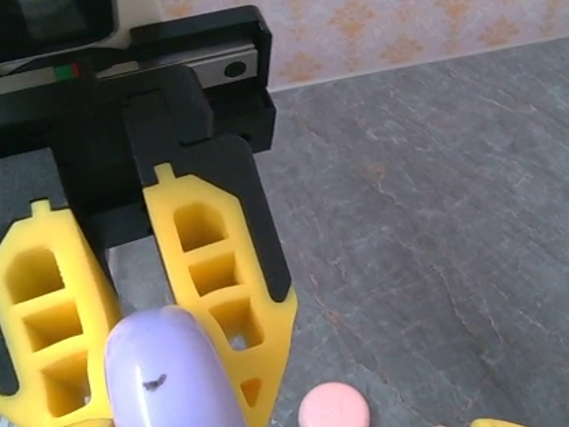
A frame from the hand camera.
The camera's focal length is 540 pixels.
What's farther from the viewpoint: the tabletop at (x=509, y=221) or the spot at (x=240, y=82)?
the tabletop at (x=509, y=221)
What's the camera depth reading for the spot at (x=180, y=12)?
approximately 26.2 inches
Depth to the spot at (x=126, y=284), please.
approximately 19.0 inches
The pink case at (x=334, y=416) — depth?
approximately 14.0 inches
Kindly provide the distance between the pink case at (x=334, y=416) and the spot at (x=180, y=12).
approximately 20.3 inches
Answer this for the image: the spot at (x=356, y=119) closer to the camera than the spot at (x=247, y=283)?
nope
